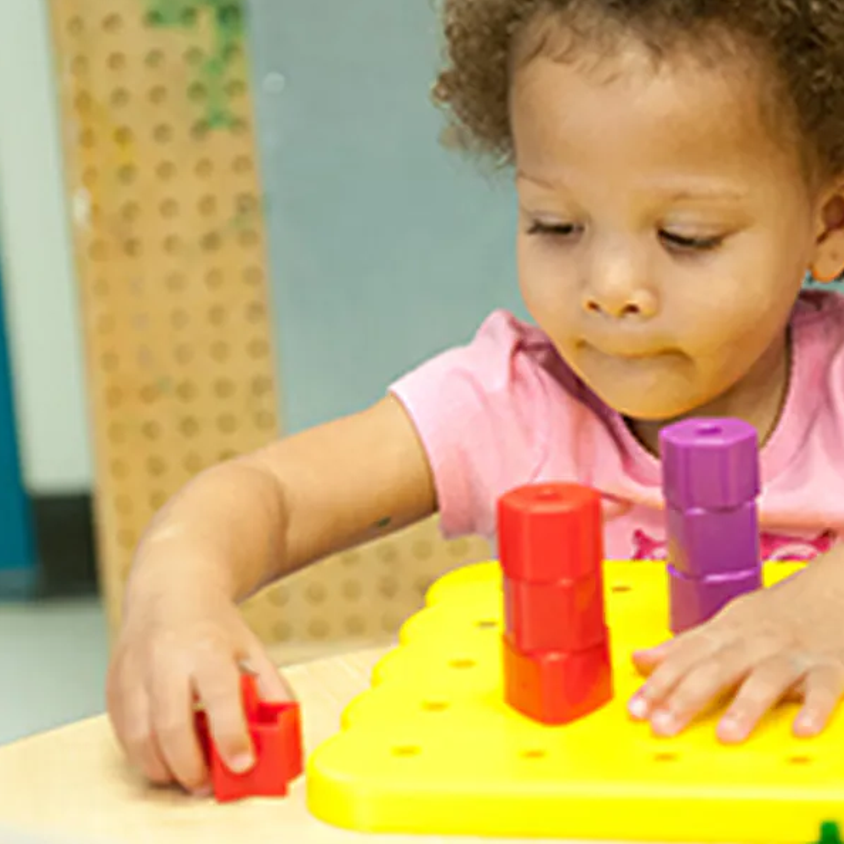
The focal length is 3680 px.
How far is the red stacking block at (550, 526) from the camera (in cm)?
127.8
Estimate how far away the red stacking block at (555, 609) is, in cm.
129.5
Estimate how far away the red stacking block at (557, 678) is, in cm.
130.4
